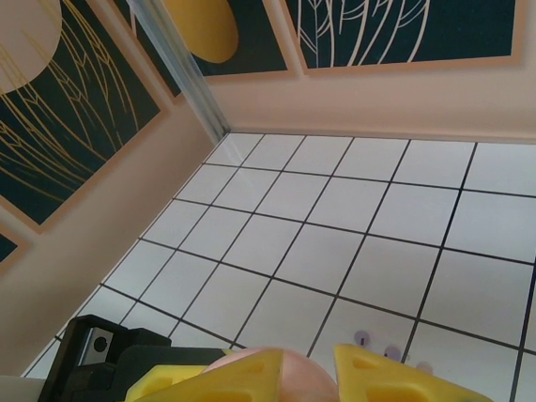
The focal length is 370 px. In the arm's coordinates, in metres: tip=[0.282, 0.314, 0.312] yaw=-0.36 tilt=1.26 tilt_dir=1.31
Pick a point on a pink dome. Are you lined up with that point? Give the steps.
Pink dome: pixel (305, 390)
Where the gripper would land if it went straight down: (311, 370)
Offset right in the picture ≈ -0.003 m
Offset up in the picture ≈ -0.004 m
Picture right, in the arm's axes = (cos(yaw), sin(yaw)) = (cos(-0.36), sin(-0.36)) = (0.936, -0.352)
Picture up, in the arm's axes = (-sin(yaw), cos(yaw)) = (0.352, 0.936)
Move = offset right × picture right + offset up × picture up = -0.003 × (0.936, -0.352) + (-0.004) × (0.352, 0.936) = (-0.004, -0.003) m
Target = tip + move = (0.282, 0.314) + (-0.004, -0.003) = (0.278, 0.311) m
Length of the move = √((-0.004)² + (-0.003)²) = 0.005 m
Lined up (within 0.02 m)? 0.005 < 0.02, so yes
